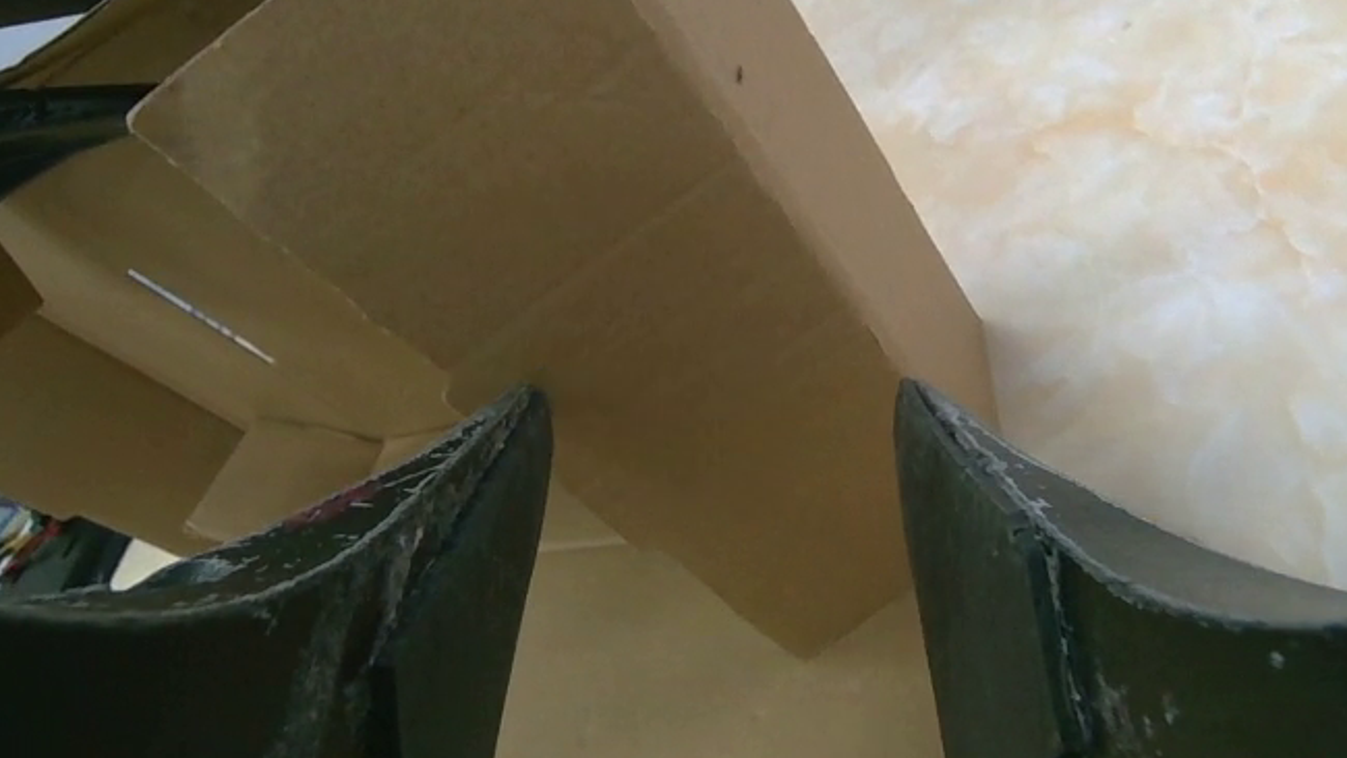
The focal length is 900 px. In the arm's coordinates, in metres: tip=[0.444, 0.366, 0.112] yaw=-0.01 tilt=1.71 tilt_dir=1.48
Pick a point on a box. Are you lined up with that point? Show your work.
Box: at (498, 166)
Spot straight below the gripper: (917, 640)
Error right in the picture ≈ -0.009 m
Error up in the picture ≈ 0.009 m
Picture right, in the arm's axes = (cos(yaw), sin(yaw)) = (cos(-0.01), sin(-0.01)) = (1.000, -0.010)
Picture up, in the arm's axes = (-sin(yaw), cos(yaw)) = (0.010, 1.000)
Move = error right × picture right + error up × picture up = -0.009 × (1.000, -0.010) + 0.009 × (0.010, 1.000) = (-0.009, 0.009) m
New position = tip + move = (0.444, 0.366) + (-0.009, 0.009) = (0.435, 0.375) m
Length of the move = √((-0.009)² + 0.009²) = 0.013 m
Lined up (within 0.02 m)? 0.013 < 0.02, so yes
